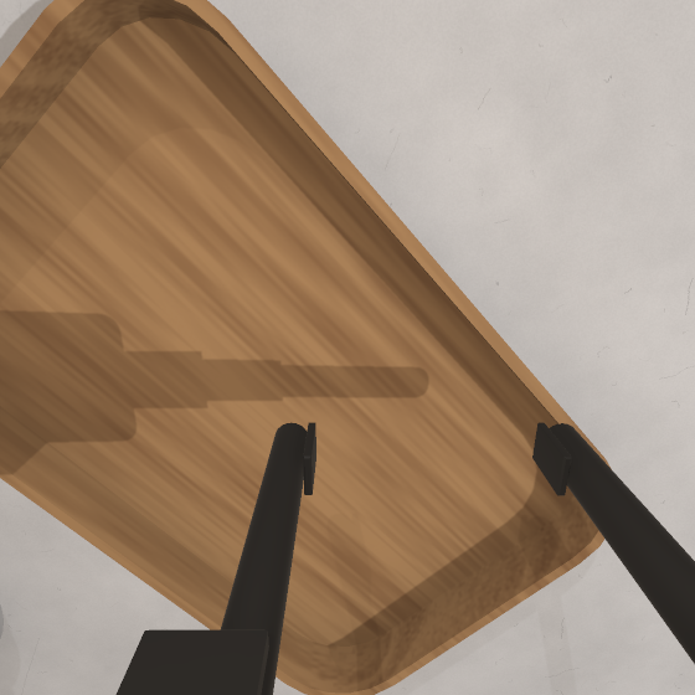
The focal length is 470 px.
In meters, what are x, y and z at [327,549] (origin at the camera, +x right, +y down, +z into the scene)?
(-0.010, 0.095, 0.224)

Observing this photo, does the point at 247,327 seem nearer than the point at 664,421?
Yes

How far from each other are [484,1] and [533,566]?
220 millimetres

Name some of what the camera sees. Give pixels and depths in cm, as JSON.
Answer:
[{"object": "tray", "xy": [241, 329], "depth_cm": 18.8}]

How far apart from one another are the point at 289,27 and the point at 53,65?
7.5cm

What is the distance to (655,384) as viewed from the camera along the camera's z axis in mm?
202

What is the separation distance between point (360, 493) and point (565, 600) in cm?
12.5

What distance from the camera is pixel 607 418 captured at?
0.681ft

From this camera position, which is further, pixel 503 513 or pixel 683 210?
pixel 503 513

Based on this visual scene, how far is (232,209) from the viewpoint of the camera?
0.569 ft

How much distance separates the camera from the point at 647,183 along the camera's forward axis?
6.92 inches

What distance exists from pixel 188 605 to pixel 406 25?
239 mm

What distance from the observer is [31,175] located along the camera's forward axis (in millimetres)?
169

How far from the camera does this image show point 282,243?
0.178m

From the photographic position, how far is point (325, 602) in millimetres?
235

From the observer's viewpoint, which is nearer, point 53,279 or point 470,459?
point 53,279

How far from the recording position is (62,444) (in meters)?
0.204

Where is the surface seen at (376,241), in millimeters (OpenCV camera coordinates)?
(11, -40, 178)
